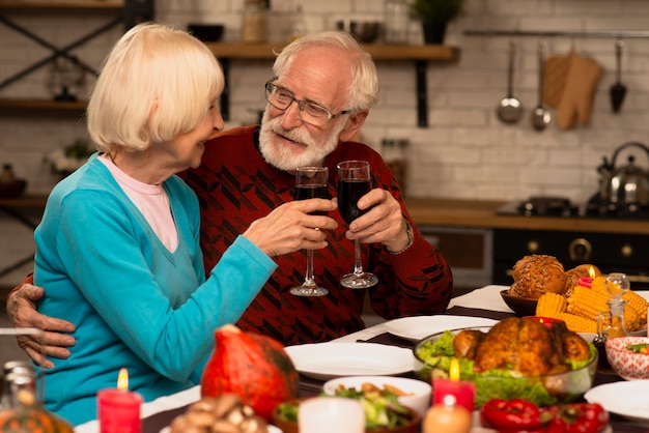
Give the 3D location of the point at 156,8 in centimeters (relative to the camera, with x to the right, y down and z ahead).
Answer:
(-84, -104, 508)

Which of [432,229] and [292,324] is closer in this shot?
[292,324]

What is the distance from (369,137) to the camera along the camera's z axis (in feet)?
16.1

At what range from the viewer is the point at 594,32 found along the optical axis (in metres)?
4.59

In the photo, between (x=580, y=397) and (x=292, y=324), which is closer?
(x=580, y=397)

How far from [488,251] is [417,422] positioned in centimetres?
295

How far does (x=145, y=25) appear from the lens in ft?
6.63

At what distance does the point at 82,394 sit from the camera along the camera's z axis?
1.92 m

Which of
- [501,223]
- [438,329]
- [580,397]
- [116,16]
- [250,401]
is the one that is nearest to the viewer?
[250,401]

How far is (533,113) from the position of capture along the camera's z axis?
4699 millimetres

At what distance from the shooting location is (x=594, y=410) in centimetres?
136

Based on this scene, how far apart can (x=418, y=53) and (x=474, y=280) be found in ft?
3.53

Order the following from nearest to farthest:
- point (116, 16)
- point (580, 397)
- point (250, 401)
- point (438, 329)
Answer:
point (250, 401), point (580, 397), point (438, 329), point (116, 16)

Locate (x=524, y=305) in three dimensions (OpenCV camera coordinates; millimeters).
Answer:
(435, 193, 2209)

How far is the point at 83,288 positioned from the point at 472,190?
3.21 m

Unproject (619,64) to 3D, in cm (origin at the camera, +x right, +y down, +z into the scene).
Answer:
(133, -68, 456)

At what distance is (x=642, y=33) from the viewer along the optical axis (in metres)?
4.52

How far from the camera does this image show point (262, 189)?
8.37ft

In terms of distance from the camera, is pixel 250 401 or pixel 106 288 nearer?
pixel 250 401

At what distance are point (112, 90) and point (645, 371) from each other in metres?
1.08

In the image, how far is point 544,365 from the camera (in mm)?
1476

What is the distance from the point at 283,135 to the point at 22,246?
3.13 m

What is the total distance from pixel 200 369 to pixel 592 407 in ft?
3.25
